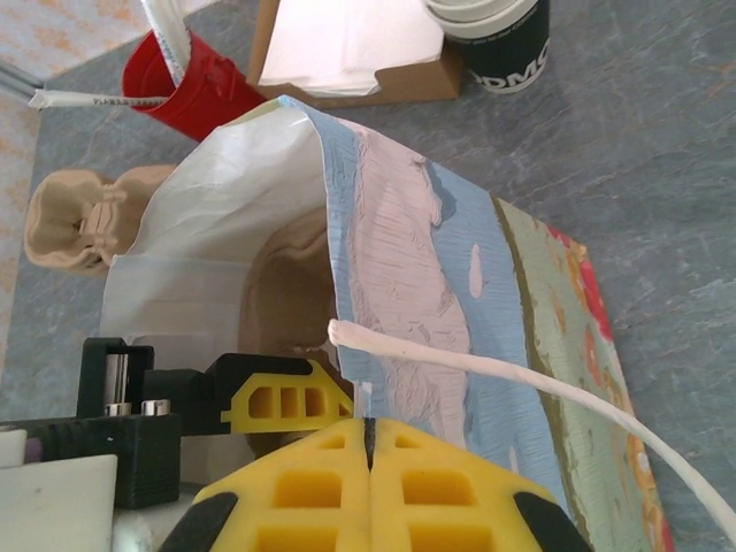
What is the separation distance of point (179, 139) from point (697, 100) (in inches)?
21.35

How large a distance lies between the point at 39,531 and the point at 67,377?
0.615 metres

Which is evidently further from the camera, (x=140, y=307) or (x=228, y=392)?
(x=140, y=307)

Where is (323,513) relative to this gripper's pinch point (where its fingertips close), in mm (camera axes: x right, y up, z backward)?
(-7, 4, 35)

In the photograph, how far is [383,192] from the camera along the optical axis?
5.22 inches

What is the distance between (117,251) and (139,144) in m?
0.230

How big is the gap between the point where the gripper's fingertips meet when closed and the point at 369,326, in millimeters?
28

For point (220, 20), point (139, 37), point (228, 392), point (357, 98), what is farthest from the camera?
point (139, 37)

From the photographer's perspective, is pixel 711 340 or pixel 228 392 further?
pixel 711 340

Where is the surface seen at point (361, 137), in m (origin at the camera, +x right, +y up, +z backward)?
(-0.003, 0.039, -0.131)

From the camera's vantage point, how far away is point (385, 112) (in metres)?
0.439

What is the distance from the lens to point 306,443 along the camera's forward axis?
78mm

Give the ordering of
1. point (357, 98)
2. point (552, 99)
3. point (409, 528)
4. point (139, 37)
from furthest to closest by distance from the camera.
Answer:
point (139, 37), point (357, 98), point (552, 99), point (409, 528)

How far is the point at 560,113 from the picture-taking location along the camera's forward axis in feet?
1.194

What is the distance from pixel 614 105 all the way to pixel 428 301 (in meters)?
0.305

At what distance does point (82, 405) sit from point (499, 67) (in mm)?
343

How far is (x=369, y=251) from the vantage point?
0.120m

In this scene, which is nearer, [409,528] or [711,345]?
[409,528]

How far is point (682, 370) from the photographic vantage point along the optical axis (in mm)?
298

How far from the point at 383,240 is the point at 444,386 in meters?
0.045

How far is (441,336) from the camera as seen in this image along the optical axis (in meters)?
0.135

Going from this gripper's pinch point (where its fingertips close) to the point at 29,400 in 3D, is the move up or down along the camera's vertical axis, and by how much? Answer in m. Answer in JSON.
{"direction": "down", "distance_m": 0.143}

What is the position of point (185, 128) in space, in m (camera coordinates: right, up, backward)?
(-0.190, 0.146, -0.453)

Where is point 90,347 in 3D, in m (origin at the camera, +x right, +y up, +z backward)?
(-0.085, -0.023, -0.134)

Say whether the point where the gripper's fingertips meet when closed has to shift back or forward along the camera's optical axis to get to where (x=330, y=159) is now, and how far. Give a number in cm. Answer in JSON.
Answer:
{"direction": "forward", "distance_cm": 2.3}

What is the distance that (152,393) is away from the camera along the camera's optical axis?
0.135 metres

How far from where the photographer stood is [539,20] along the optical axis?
1.020 ft
